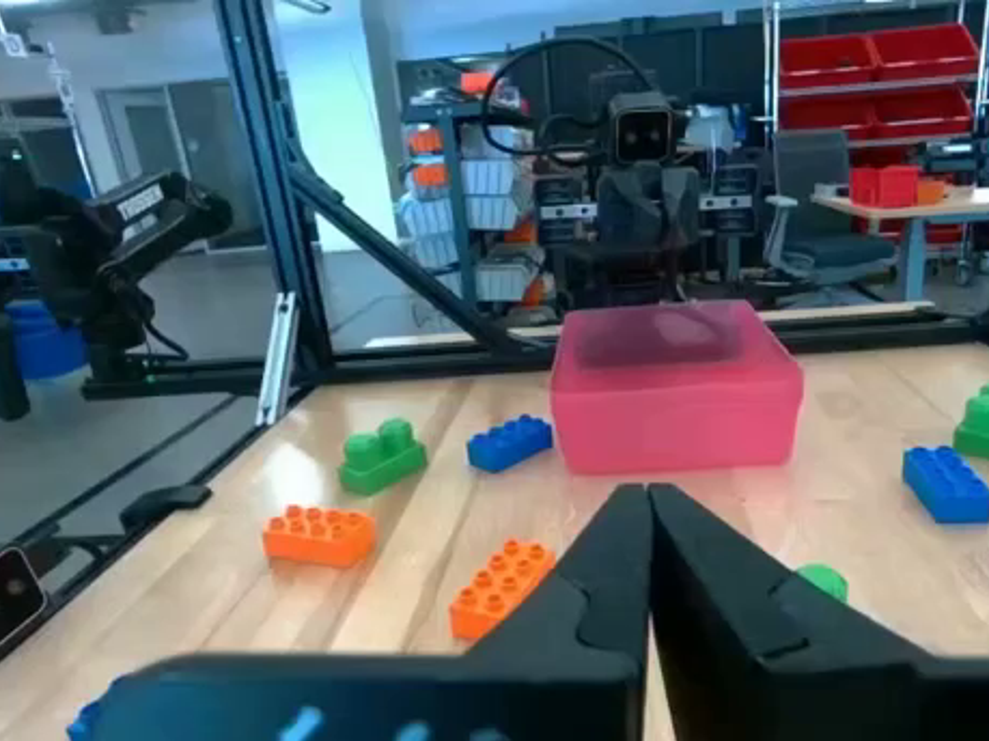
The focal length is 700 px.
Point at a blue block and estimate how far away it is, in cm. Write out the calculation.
Position in the image: (953, 494)
Opposite edges: (914, 449), (978, 522)
Size in pixels = √((978 - 914)² + (522 - 449)²) = 97 px
True size ≈ 6.2 cm
Distance from the camera = focal length × true size / size in pixels = 700 × 6.2 / 97 = 44.7 cm
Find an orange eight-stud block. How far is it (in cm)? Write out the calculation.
Position in the image: (490, 599)
Opposite edges: (452, 633), (539, 546)
Size in pixels = √((539 - 452)² + (633 - 546)²) = 123 px
True size ≈ 6.6 cm
Distance from the camera = focal length × true size / size in pixels = 700 × 6.6 / 123 = 37.6 cm
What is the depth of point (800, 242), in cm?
333.2
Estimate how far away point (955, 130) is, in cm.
360.8
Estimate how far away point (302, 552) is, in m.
0.433
